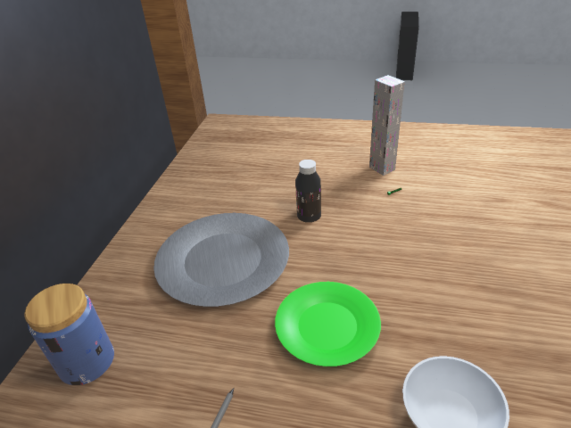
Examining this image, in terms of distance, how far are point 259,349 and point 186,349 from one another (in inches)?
4.15

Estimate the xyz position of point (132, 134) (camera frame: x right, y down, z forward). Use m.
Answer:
(-0.387, -0.202, 1.147)

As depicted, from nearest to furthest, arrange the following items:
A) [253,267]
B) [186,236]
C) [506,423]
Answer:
[506,423], [253,267], [186,236]

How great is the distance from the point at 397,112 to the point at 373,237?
0.265 meters

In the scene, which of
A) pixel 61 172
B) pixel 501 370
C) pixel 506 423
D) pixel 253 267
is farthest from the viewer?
pixel 61 172

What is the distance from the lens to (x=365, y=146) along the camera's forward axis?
1.081m

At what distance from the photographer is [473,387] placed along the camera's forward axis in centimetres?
57.0

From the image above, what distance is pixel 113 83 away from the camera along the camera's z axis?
1051mm

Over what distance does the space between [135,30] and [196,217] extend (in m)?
0.543

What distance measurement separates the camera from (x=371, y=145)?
0.971m

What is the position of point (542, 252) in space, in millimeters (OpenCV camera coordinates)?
(435, 66, 768)

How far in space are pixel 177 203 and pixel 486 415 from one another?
666 millimetres

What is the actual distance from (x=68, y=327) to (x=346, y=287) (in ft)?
1.298

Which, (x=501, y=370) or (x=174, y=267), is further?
(x=174, y=267)

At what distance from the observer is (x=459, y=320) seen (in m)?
0.668

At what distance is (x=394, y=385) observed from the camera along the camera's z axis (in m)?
0.593

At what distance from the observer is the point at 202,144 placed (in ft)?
3.724

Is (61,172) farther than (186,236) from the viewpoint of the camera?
Yes

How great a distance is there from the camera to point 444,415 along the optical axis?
1.817 feet

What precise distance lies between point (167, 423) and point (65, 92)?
66.7 cm

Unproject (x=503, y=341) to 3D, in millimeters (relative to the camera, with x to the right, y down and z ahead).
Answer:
(306, 178, 636)

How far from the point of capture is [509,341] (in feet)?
2.085

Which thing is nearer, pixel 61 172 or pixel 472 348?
pixel 472 348
